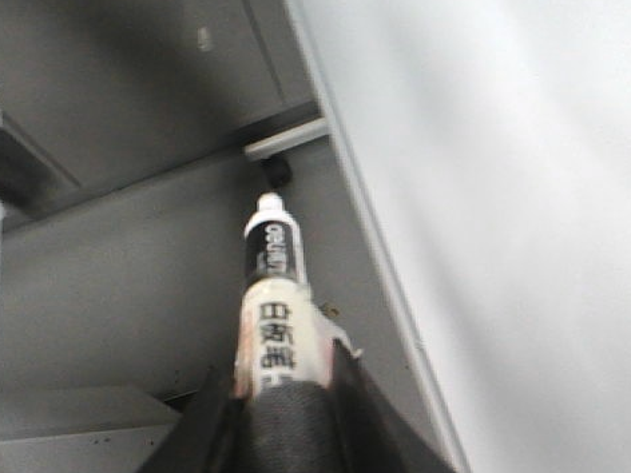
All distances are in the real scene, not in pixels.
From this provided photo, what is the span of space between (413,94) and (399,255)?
100 millimetres

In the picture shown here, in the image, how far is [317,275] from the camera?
3.930ft

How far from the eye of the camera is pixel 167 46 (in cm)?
97.7

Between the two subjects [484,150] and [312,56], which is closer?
[484,150]

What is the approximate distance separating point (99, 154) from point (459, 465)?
968 mm

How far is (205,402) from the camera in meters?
0.100

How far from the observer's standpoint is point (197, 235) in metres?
1.291

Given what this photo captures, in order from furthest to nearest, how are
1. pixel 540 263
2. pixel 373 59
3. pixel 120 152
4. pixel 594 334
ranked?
pixel 120 152, pixel 373 59, pixel 540 263, pixel 594 334

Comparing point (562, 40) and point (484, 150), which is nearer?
point (562, 40)

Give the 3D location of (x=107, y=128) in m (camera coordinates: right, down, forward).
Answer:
(-0.358, -0.185, 1.118)

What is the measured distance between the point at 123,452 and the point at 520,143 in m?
0.590

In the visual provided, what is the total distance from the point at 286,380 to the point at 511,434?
0.875ft

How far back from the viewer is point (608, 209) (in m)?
0.277

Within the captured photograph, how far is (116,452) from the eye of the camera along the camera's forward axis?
0.720 metres

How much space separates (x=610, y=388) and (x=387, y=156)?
0.646ft

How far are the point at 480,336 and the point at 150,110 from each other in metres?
0.886

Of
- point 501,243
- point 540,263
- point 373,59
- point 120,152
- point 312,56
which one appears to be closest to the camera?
point 540,263

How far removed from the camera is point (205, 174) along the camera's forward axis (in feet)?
4.431

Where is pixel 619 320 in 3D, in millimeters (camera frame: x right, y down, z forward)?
(123, 34, 276)

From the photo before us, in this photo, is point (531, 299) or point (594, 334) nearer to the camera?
point (594, 334)

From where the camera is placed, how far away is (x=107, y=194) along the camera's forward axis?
1.358 meters

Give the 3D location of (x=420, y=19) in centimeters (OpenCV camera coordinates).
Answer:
(6.0, -12.4, 38.2)

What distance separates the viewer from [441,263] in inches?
14.97
